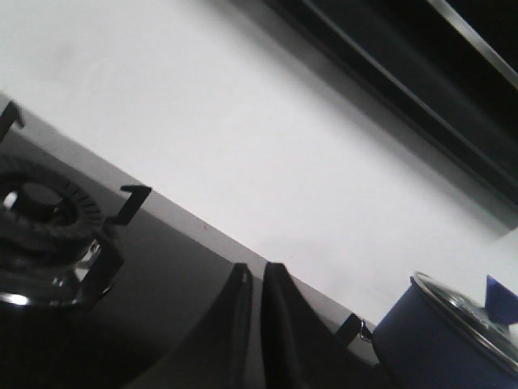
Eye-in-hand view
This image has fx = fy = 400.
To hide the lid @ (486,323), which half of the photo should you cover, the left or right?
right
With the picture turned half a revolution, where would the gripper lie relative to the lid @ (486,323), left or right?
right
